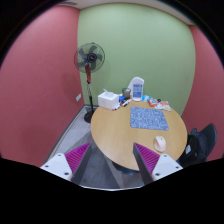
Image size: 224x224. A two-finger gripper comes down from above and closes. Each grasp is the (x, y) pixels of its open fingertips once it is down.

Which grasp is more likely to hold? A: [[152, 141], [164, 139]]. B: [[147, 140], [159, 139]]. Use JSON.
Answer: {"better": "A", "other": "finger_hits_object"}

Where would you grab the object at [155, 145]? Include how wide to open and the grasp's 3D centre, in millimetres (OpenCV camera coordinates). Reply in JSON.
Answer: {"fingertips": [[153, 144], [166, 146]], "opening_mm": 89, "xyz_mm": [282, 200, 427]}

